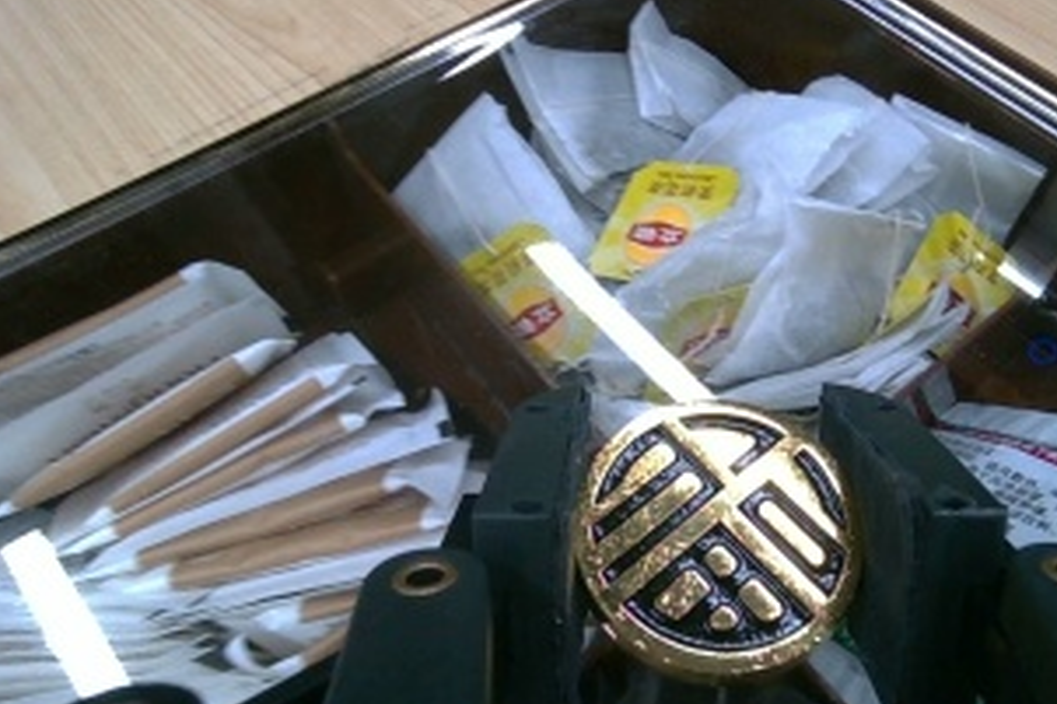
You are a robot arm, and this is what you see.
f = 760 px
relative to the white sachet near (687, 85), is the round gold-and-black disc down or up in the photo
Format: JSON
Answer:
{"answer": "down"}
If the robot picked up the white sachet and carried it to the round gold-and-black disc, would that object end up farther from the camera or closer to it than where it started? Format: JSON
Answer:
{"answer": "closer"}
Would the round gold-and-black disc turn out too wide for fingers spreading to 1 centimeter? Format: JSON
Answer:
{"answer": true}
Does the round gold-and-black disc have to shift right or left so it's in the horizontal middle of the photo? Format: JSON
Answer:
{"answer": "left"}
